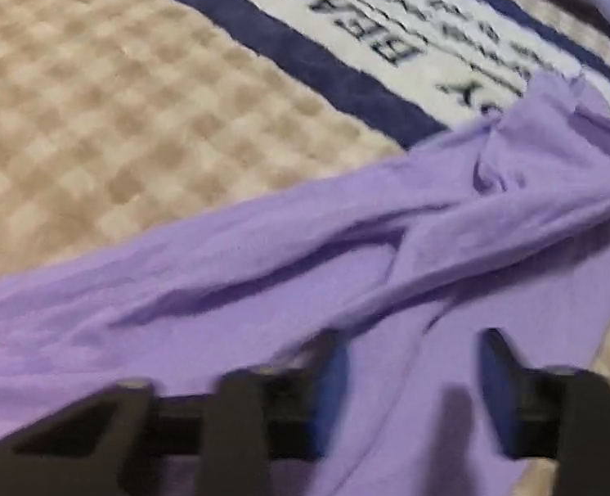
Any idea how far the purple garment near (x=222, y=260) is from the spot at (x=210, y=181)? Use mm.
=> Estimated: 44 mm.
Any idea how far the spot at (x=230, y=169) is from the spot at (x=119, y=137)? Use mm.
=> Estimated: 45 mm.
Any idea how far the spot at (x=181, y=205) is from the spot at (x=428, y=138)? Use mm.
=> Estimated: 121 mm.
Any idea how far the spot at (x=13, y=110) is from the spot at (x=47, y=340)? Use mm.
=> Estimated: 107 mm.
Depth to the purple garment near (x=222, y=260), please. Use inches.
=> Its depth is about 7.4 in.
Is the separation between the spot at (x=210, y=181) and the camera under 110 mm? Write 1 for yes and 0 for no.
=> 0
